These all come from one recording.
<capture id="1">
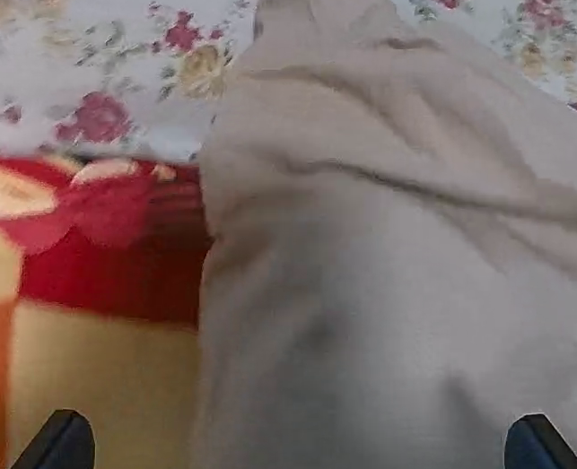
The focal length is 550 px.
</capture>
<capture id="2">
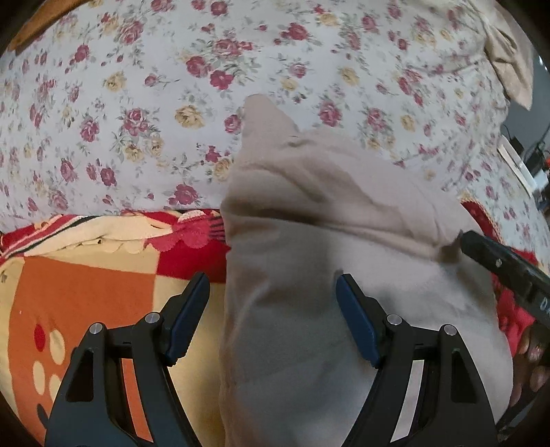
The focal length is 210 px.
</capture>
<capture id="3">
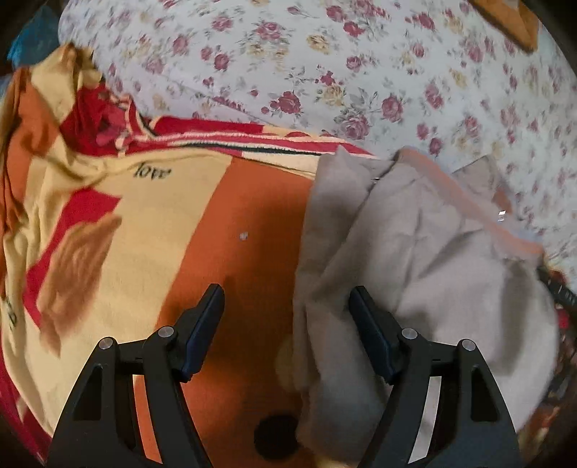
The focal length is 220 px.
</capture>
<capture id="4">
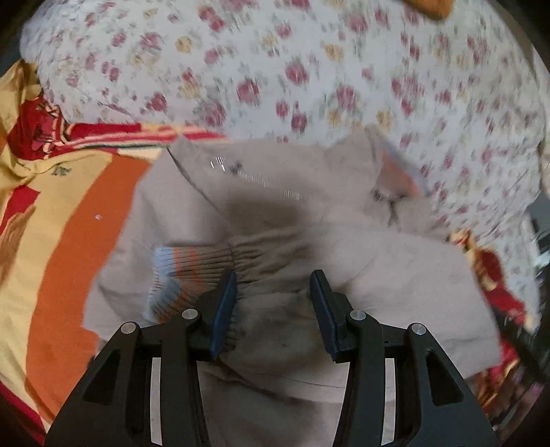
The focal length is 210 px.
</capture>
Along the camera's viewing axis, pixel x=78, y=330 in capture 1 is 19.1 centimeters out.
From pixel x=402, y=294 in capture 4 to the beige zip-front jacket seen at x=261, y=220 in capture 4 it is 14.5 centimeters.
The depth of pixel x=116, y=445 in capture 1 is 16.5 centimeters.
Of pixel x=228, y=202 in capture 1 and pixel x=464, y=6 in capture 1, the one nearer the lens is pixel x=228, y=202 in capture 1.
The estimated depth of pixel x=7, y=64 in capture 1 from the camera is 20.5 centimeters.
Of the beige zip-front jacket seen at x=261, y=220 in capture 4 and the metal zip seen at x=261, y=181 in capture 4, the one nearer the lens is the beige zip-front jacket.
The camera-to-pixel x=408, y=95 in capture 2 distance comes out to 20.9 centimeters.
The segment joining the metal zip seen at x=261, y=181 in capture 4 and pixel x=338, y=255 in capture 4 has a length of 10.5 centimeters.
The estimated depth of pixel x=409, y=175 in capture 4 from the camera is 24.3 centimeters.
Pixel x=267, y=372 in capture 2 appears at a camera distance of 9.2 centimeters.
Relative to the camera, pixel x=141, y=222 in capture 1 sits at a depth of 23.4 centimeters.
